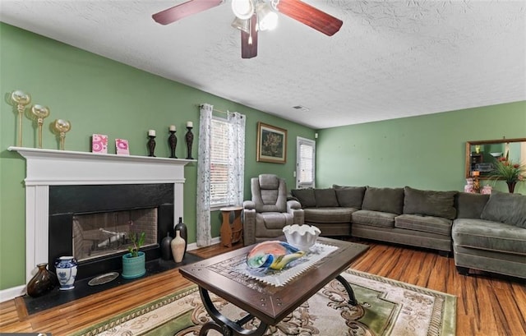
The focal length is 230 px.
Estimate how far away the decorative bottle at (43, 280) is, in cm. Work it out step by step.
Edge pixels: (40, 263), (40, 296)
True span: about 28.0 cm
Span in pixels = 296 - 263 = 33 px
Depth = focal length * true span / span in pixels = 230 * 28.0 / 33 = 195.2 cm
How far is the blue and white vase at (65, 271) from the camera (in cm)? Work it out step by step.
Edge pixels: (65, 256), (67, 290)
True span: about 30.8 cm
Span in pixels = sqrt((67 - 65)^2 + (290 - 256)^2) = 34 px
Depth = focal length * true span / span in pixels = 230 * 30.8 / 34 = 208.4 cm
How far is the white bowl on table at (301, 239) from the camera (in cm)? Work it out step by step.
Edge pixels: (282, 231), (321, 231)
True span: about 30.0 cm
Span in pixels = 321 - 282 = 39 px
Depth = focal length * true span / span in pixels = 230 * 30.0 / 39 = 176.9 cm
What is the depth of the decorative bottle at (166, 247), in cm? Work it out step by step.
Edge pixels: (167, 231), (166, 260)
True span: about 35.2 cm
Span in pixels = sqrt((167 - 166)^2 + (260 - 231)^2) = 29 px
Depth = focal length * true span / span in pixels = 230 * 35.2 / 29 = 279.2 cm
